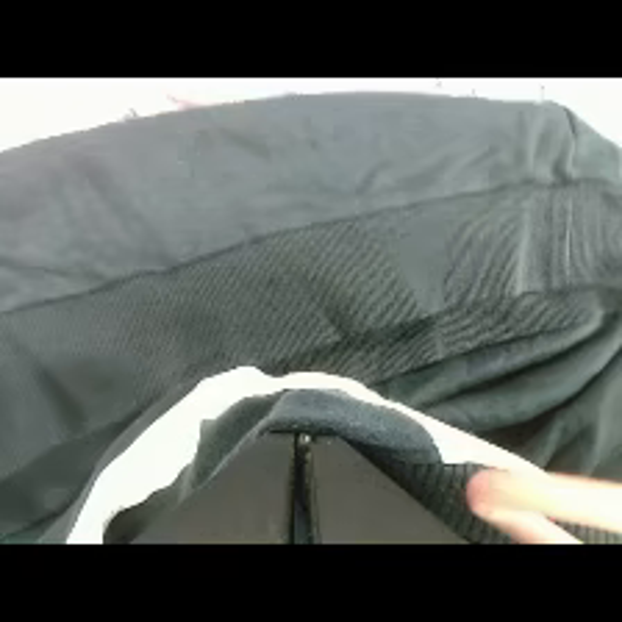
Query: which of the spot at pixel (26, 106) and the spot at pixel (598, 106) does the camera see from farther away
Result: spot at pixel (598, 106)
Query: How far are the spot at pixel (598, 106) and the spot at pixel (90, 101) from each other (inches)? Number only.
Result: 9.5
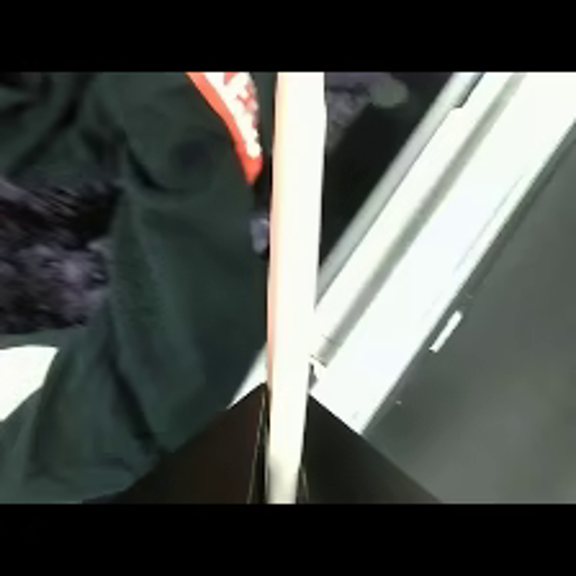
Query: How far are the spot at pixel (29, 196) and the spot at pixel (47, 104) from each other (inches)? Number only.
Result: 2.2
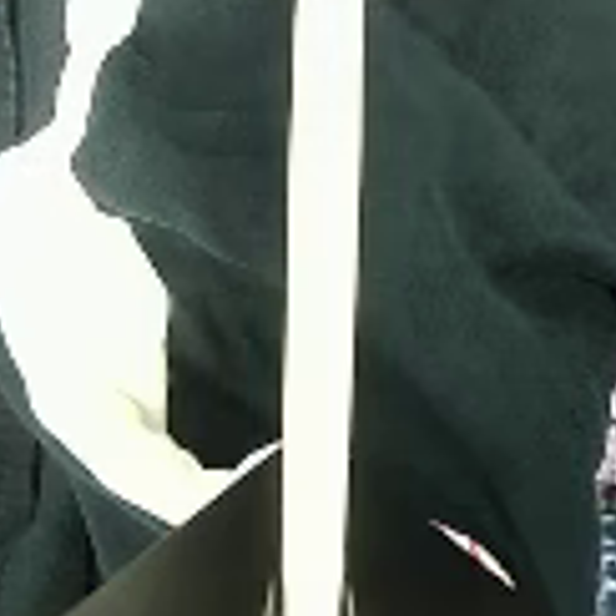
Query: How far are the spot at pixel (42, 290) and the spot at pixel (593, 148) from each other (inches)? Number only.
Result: 4.8
